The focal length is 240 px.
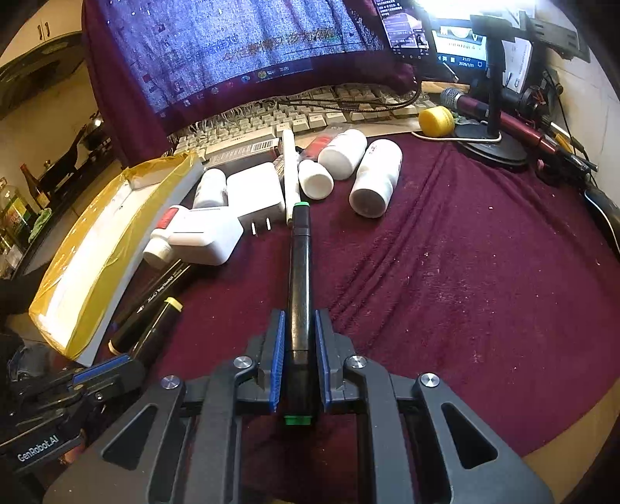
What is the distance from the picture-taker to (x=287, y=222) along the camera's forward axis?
0.184 metres

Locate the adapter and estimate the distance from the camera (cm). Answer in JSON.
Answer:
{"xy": [255, 193], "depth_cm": 18.7}

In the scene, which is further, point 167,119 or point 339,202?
point 167,119

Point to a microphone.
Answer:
(500, 116)

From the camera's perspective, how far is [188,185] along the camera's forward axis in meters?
0.271

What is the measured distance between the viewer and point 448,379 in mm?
89

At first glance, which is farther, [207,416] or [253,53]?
[253,53]

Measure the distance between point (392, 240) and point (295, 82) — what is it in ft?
1.078

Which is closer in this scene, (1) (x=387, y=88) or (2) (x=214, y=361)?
(2) (x=214, y=361)

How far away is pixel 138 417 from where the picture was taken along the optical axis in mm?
46

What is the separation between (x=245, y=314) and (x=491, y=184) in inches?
9.51

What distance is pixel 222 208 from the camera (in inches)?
6.51

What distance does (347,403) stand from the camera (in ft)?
0.209

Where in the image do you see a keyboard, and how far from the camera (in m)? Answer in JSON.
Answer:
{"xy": [310, 113], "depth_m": 0.301}

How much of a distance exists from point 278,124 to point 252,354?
0.313 meters

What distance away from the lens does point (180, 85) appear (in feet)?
0.951

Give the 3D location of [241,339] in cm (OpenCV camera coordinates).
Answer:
(-3.4, 5.1, 13.4)

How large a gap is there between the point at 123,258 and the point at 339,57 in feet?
1.317

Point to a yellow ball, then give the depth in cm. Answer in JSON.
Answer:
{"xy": [435, 121], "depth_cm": 22.1}

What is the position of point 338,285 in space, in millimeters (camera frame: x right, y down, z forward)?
(25, 19, 143)

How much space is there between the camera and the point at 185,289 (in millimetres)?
174
